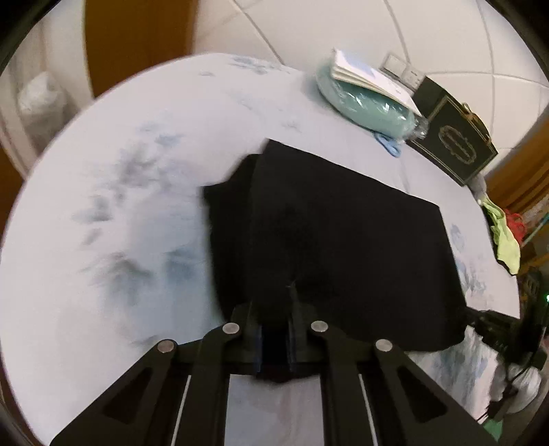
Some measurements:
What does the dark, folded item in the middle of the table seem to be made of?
Soft fabric
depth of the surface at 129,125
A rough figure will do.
23cm
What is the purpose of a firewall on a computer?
A firewall monitors network traffic and blocks connections that its security rules do not permit.
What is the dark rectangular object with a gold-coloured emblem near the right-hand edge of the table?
It appears to be a dark box or case with a decorative gold-coloured emblem on its front.
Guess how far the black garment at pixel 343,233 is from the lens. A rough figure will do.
21cm
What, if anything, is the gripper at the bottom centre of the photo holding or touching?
The gripper appears to be touching the dark folded fabric, which is bunched up between its fingers.
